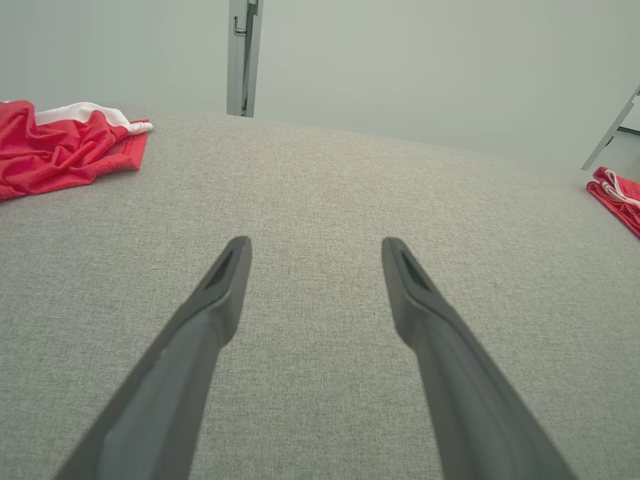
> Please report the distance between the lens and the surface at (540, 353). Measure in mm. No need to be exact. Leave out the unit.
238
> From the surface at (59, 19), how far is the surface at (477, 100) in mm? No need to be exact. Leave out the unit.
918
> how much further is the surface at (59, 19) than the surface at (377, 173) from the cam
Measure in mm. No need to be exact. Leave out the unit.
219
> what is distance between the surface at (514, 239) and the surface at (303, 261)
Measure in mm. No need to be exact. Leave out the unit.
214
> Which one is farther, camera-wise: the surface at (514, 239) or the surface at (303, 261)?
surface at (514, 239)
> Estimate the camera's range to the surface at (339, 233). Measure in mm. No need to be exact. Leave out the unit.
274
